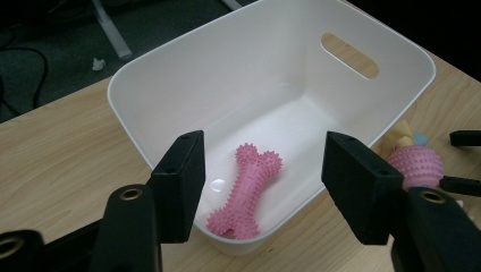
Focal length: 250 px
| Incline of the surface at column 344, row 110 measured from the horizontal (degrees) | 80 degrees |
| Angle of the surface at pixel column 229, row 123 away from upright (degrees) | 84 degrees |
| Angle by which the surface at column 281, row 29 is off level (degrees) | 81 degrees |
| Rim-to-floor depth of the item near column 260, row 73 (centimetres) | 14 cm |
